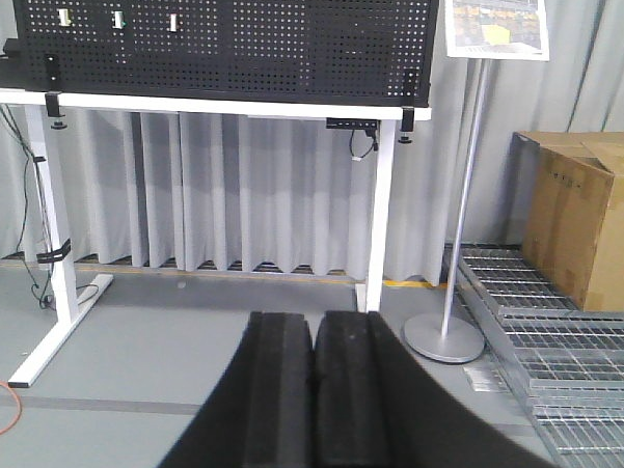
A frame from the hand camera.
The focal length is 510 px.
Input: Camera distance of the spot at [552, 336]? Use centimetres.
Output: 166.5 cm
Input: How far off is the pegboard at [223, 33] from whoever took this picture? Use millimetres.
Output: 1230 mm
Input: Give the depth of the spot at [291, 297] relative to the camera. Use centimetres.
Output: 209.8 cm
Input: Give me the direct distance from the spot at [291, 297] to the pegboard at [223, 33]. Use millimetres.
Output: 1149 mm
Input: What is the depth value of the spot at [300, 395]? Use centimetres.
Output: 8.8 cm
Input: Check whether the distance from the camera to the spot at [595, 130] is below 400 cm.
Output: yes
